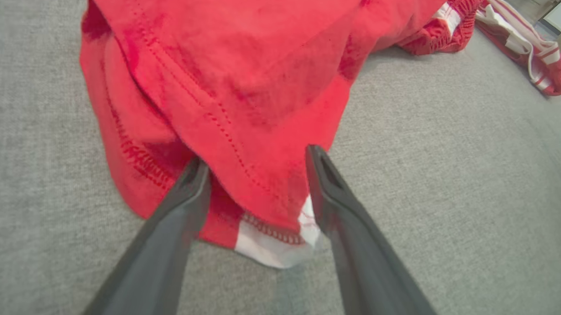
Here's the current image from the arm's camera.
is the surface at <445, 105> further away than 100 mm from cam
yes

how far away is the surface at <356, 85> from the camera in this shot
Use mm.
179 mm

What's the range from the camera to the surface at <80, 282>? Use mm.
77 mm

